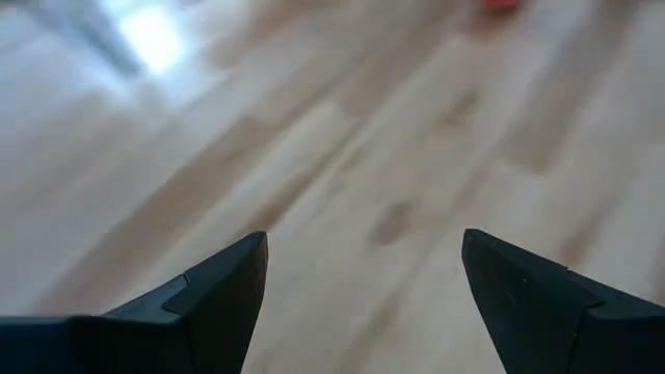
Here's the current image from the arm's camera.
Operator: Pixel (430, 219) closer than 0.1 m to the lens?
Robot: no
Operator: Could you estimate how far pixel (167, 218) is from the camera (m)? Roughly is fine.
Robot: approx. 0.24 m
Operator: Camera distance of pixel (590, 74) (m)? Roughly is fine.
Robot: approx. 0.29 m
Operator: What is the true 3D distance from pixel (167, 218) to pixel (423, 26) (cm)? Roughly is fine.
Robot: approx. 28 cm
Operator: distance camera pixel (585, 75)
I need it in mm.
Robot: approx. 294 mm
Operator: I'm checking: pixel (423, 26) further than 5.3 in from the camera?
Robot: yes
